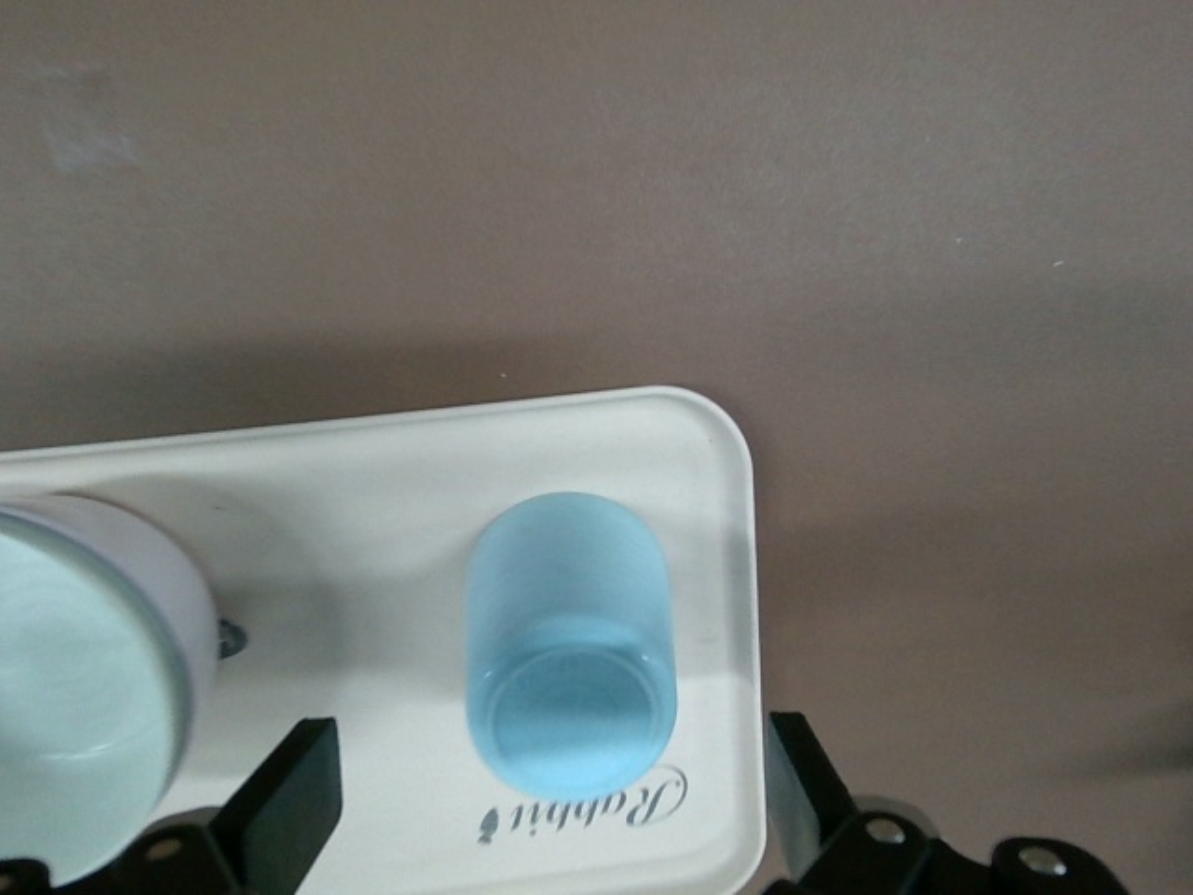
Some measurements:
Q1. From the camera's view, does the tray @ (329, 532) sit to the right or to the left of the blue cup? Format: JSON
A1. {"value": "left"}

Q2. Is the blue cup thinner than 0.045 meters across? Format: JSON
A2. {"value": false}

